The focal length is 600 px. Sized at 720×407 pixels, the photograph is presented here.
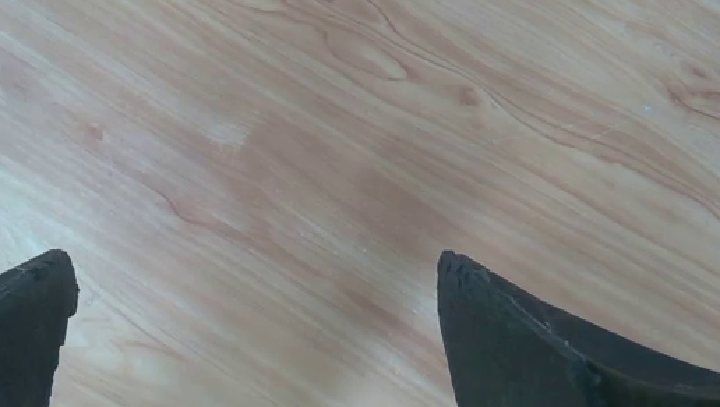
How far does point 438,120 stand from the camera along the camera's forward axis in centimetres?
29.5

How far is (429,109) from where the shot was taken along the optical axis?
29.4 centimetres

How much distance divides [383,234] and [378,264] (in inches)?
0.56

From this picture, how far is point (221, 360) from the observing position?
0.288 meters

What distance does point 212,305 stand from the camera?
0.287 metres

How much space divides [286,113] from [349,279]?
0.282 ft

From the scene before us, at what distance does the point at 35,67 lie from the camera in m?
0.278

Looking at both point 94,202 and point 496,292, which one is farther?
point 94,202

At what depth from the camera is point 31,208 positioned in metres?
0.279

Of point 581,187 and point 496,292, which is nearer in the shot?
point 496,292

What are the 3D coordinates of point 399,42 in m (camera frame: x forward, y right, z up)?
(0.293, 0.018, 0.078)

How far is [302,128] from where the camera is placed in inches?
11.40

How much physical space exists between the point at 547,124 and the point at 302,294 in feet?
0.468

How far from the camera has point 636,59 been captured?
302 mm

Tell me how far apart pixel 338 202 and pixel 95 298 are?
0.130 m

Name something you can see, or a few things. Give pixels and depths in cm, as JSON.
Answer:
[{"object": "bare table", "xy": [316, 46], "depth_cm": 28.9}]

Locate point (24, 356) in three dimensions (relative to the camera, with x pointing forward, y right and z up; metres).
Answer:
(0.111, -0.067, -0.031)
